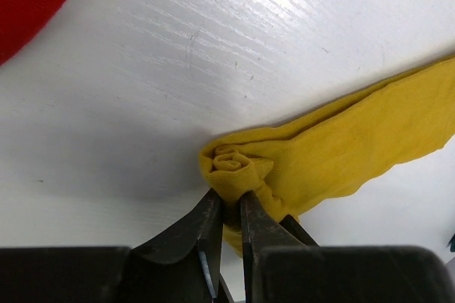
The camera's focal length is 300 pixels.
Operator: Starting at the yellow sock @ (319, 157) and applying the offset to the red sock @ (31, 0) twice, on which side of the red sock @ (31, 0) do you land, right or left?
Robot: left
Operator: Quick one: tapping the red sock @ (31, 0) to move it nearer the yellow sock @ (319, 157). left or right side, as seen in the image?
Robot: left
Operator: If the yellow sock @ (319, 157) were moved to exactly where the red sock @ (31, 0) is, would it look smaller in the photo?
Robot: no
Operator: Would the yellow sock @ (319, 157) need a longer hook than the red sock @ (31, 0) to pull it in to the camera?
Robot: yes
